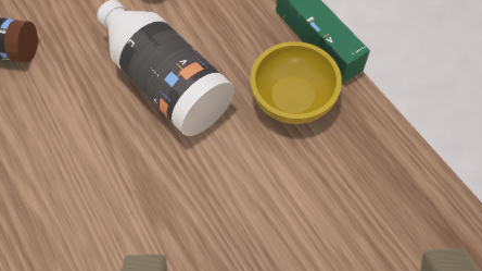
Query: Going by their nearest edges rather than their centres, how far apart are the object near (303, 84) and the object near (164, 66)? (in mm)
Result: 17 mm
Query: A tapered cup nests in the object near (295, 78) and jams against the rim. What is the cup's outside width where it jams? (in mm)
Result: 79 mm
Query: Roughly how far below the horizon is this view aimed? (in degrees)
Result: 64 deg
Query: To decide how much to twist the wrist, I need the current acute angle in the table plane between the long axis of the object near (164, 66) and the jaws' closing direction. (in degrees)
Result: 50 deg
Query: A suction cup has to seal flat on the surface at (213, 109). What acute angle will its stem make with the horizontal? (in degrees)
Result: 0 deg
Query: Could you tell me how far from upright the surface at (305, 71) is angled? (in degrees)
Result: 51 deg
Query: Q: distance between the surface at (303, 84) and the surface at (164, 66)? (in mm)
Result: 151 mm
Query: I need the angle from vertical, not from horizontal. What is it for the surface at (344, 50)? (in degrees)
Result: 89 deg
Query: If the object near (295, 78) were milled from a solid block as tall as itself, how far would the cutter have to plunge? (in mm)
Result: 30 mm
